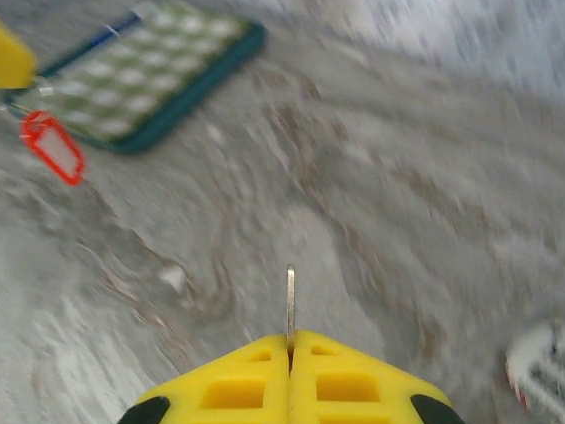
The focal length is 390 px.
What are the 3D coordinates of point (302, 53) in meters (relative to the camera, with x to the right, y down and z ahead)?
(0.028, -0.221, 0.539)

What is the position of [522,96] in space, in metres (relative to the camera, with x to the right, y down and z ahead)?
(0.292, -0.141, 0.467)

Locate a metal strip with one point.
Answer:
(291, 299)

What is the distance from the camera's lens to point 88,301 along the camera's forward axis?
303 mm

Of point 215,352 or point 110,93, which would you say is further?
point 110,93

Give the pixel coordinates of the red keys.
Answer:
(53, 146)

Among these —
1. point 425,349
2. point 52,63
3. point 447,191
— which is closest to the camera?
point 425,349

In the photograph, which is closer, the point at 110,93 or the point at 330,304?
the point at 330,304

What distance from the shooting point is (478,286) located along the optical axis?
30.4 centimetres

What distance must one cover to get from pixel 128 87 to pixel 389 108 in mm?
317

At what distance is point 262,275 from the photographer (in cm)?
31.5

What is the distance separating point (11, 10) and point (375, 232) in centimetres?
71.0

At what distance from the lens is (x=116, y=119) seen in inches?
17.00

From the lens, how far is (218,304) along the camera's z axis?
0.982 feet

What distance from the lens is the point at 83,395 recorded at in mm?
259

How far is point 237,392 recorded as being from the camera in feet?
0.240

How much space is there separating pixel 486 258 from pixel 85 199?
363 mm

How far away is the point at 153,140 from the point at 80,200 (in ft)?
0.316

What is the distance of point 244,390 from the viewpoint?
73 mm
